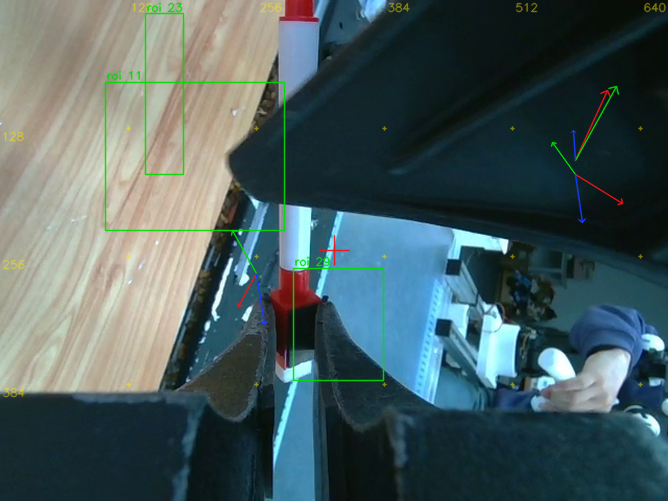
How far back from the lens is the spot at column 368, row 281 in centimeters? About 52.3 centimetres
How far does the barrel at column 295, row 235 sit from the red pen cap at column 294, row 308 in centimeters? About 2.1 centimetres
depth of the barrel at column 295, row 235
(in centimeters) About 13.0 centimetres
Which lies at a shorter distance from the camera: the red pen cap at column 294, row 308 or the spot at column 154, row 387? The red pen cap at column 294, row 308
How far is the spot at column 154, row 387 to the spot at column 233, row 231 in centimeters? About 11.9 centimetres
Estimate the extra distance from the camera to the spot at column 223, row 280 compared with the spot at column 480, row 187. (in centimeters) About 21.9 centimetres
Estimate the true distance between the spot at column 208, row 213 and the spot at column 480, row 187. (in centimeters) About 23.1 centimetres
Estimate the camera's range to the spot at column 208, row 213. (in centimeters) About 29.4 centimetres
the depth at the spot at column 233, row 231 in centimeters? About 32.2 centimetres
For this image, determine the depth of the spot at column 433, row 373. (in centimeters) About 78.0 centimetres
